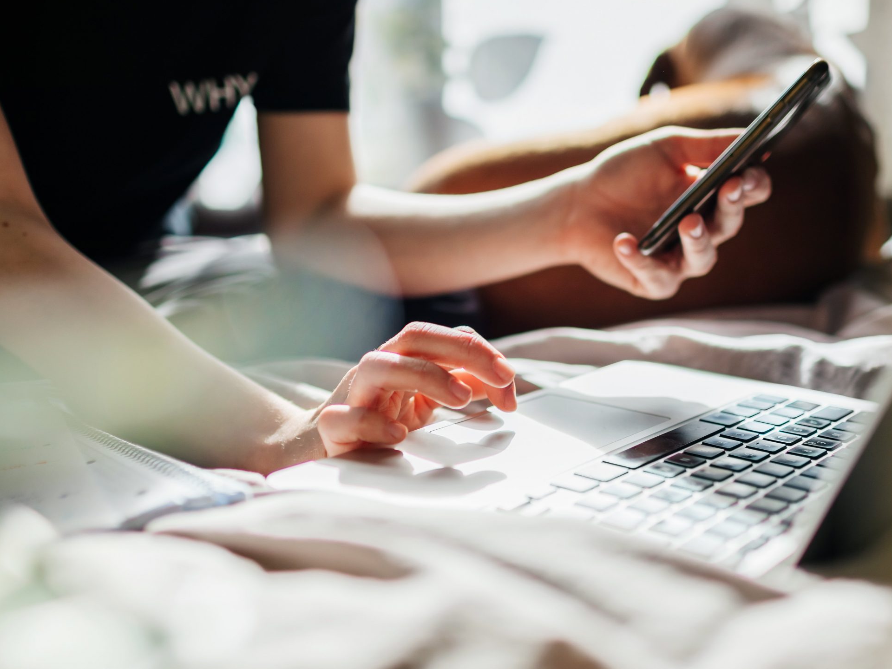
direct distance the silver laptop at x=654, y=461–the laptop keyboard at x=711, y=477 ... 30 millimetres.
